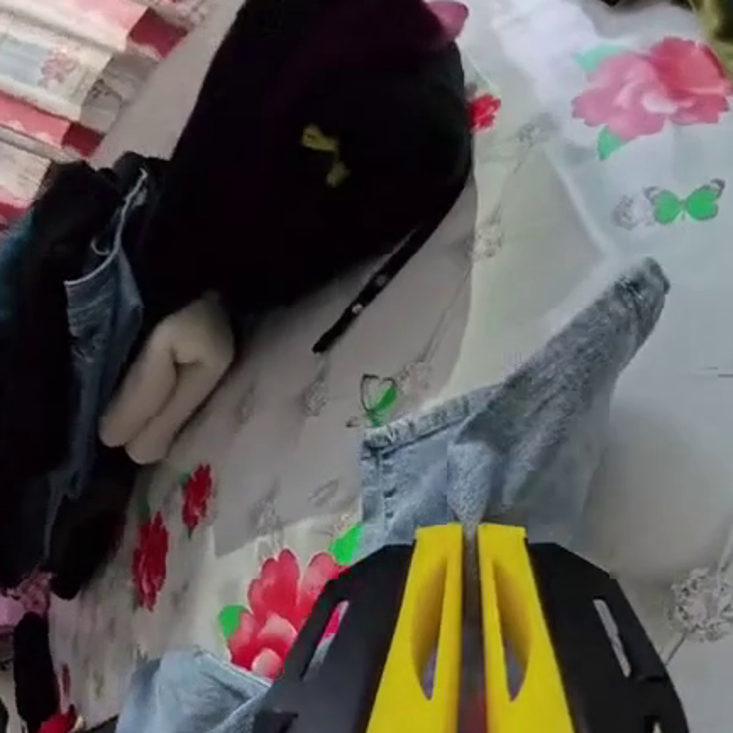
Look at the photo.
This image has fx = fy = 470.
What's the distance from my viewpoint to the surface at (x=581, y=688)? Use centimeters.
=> 6 centimeters.
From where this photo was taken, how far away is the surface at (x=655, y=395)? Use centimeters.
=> 20 centimeters.
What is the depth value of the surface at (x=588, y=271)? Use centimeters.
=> 25 centimeters.
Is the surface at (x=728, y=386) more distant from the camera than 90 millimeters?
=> Yes.
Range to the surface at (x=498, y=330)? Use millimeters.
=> 278 millimeters.
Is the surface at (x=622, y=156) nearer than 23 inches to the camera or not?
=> Yes.
